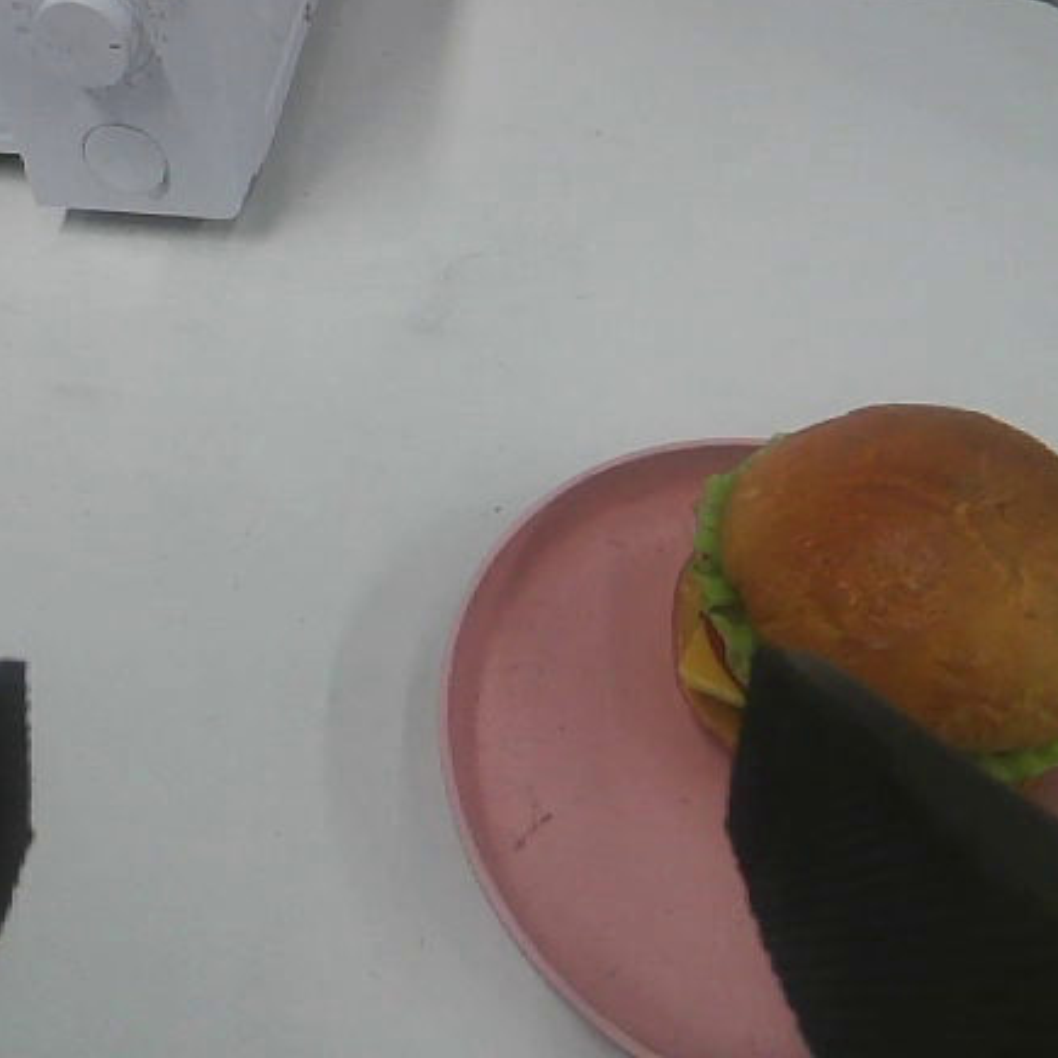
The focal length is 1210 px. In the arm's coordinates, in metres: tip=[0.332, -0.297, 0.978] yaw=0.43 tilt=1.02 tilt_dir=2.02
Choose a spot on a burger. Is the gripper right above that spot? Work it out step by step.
Burger: at (927, 558)
Where the gripper would land: below the picture
Offset right in the picture ~ 0.136 m
Offset up in the picture ~ 0.112 m
Picture right, in the arm's axes = (cos(yaw), sin(yaw)) = (cos(0.43), sin(0.43)) = (0.909, 0.417)
Picture up, in the arm's axes = (-sin(yaw), cos(yaw)) = (-0.417, 0.909)
Move = offset right * picture right + offset up * picture up = 0.136 * (0.909, 0.417) + 0.112 * (-0.417, 0.909) = (0.077, 0.159) m
New position = tip + move = (0.332, -0.297) + (0.077, 0.159) = (0.409, -0.138) m
Length of the move = sqrt(0.077**2 + 0.159**2) = 0.177 m
Lined up (within 0.02 m)? 0.177 >= 0.02, so no
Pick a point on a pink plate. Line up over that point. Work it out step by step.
Pink plate: at (575, 718)
Where the gripper would land: below the picture
Offset right in the picture ~ 0.060 m
Offset up in the picture ~ 0.113 m
Picture right, in the arm's axes = (cos(yaw), sin(yaw)) = (cos(0.43), sin(0.43)) = (0.909, 0.417)
Picture up, in the arm's axes = (-sin(yaw), cos(yaw)) = (-0.417, 0.909)
Move = offset right * picture right + offset up * picture up = 0.060 * (0.909, 0.417) + 0.113 * (-0.417, 0.909) = (0.007, 0.128) m
New position = tip + move = (0.332, -0.297) + (0.007, 0.128) = (0.339, -0.169) m
Length of the move = sqrt(0.007**2 + 0.128**2) = 0.128 m
Lined up already (within 0.02 m)? 0.128 >= 0.02, so no
